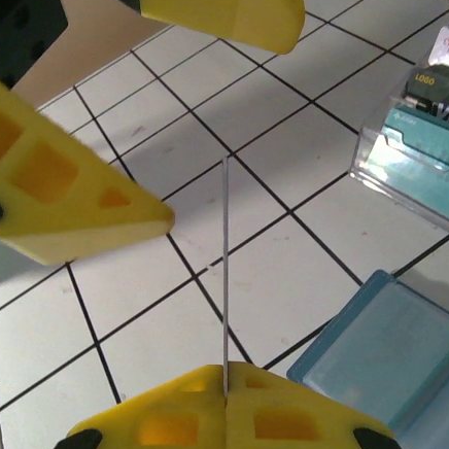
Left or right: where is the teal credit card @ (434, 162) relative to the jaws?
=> Right
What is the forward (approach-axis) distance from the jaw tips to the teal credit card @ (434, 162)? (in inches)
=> 8.8 inches
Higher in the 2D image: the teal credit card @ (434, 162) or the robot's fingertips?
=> The teal credit card @ (434, 162)
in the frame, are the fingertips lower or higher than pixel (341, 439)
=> Higher
